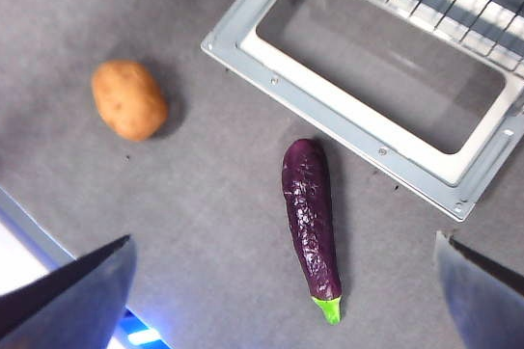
If you push the round orange-brown potato toward the centre of the photo, on which side of it are you, right or left?
left
On a round trip from its current spot to the round orange-brown potato and back, does the gripper's outbound leg head left in the camera view?
yes
If you cropped rows off the top of the photo one at a time, which of the round orange-brown potato or the eggplant would disappear first?
the round orange-brown potato
